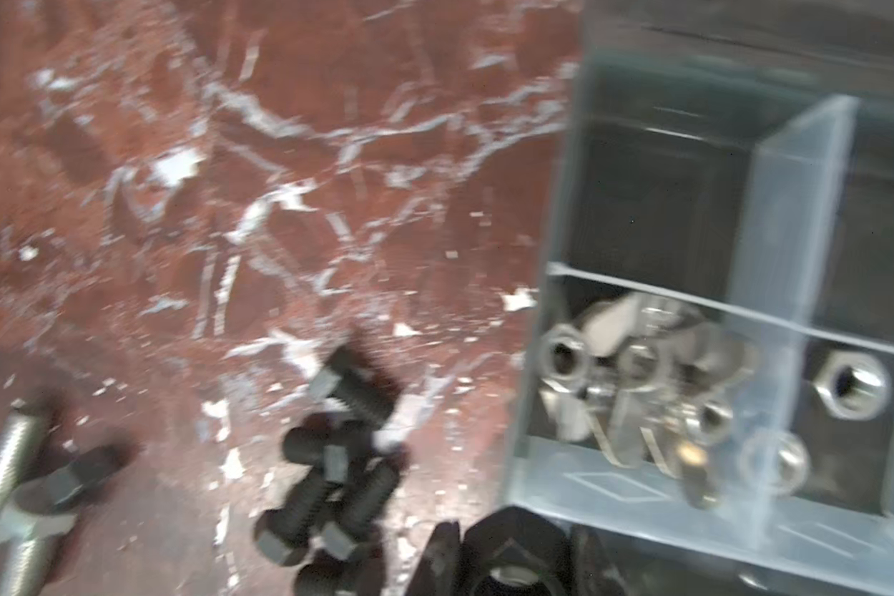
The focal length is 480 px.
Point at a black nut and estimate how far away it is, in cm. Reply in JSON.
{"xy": [513, 589], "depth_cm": 8.8}
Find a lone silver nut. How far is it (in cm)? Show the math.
Location: (850, 386)
Edges: (813, 386), (890, 386)
Size in pixels = 890 - 813 = 77 px
Physical size ≈ 2.8 cm
Depth = focal length · physical size / size in pixels = 480 · 2.8 / 77 = 17.5 cm
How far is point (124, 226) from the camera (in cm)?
21.1
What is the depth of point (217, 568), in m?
0.212
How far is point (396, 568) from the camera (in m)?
0.208
